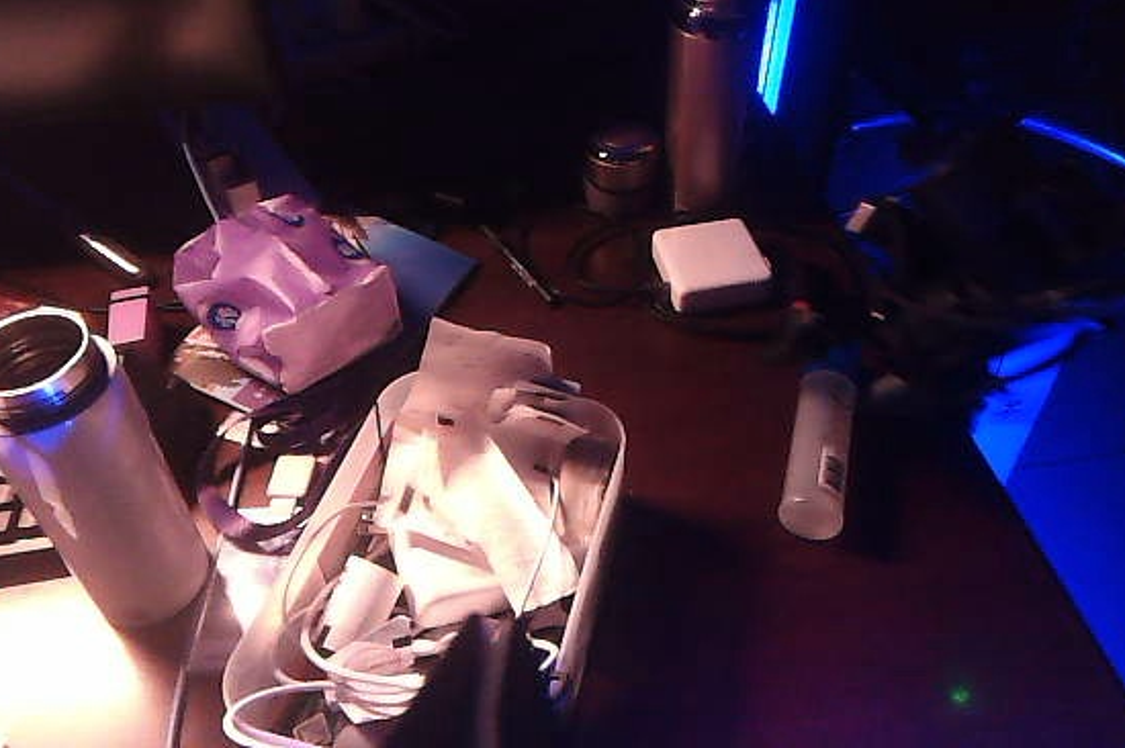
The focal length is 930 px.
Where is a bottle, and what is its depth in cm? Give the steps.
Pixel: (815, 491)
Edges: (790, 448), (847, 454)
Apparent size = sqrt((847 - 790)**2 + (454 - 448)**2) = 57 px
Real size ~ 3.5 cm
Distance from the camera = focal length * real size / apparent size = 930 * 3.5 / 57 = 57.1 cm
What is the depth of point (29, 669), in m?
0.52
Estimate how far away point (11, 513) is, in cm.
56.7
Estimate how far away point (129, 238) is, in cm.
80.8
